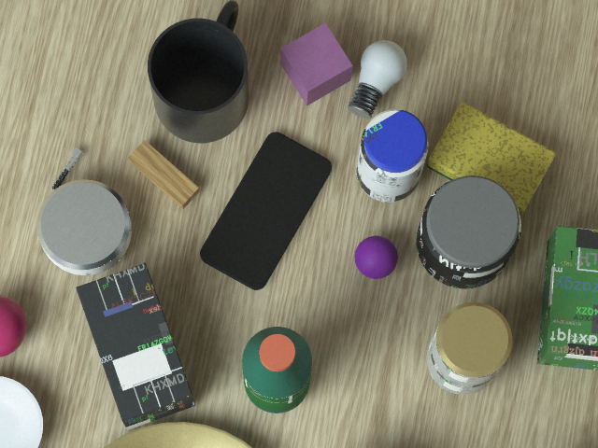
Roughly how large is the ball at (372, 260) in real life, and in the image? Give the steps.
Real size ≈ 3.8 cm
Edges: (361, 272), (391, 242)
Size in pixels = √((391 − 361)² + (272 − 242)²) = 42 px
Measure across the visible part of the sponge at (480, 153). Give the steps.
Real size ≈ 10.0 cm
Edges: (443, 133), (538, 185)
Size in pixels = √((538 − 443)² + (185 − 133)²) = 108 px
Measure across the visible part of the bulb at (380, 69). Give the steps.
Real size ≈ 7.5 cm
Edges: (358, 115), (394, 43)
Size in pixels = √((394 − 358)² + (115 − 43)²) = 80 px
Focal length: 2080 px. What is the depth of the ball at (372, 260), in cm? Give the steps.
Distance from the camera = focal length × real size ÷ size in pixels = 2080 × 3.8 ÷ 42 = 188.2 cm
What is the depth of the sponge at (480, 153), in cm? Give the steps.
Distance from the camera = focal length × real size ÷ size in pixels = 2080 × 10.0 ÷ 108 = 192.6 cm
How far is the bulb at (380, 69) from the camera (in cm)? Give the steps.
Distance from the camera = focal length × real size ÷ size in pixels = 2080 × 7.5 ÷ 80 = 195.0 cm
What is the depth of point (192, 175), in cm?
194.9
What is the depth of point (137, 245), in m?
1.93
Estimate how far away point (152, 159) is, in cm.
193.5
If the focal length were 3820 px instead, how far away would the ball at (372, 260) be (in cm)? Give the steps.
Distance from the camera = focal length × real size ÷ size in pixels = 3820 × 3.8 ÷ 42 = 345.6 cm
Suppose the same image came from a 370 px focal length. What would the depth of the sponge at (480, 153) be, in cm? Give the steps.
Distance from the camera = focal length × real size ÷ size in pixels = 370 × 10.0 ÷ 108 = 34.3 cm
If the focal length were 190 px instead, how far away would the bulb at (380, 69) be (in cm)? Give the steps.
Distance from the camera = focal length × real size ÷ size in pixels = 190 × 7.5 ÷ 80 = 17.8 cm
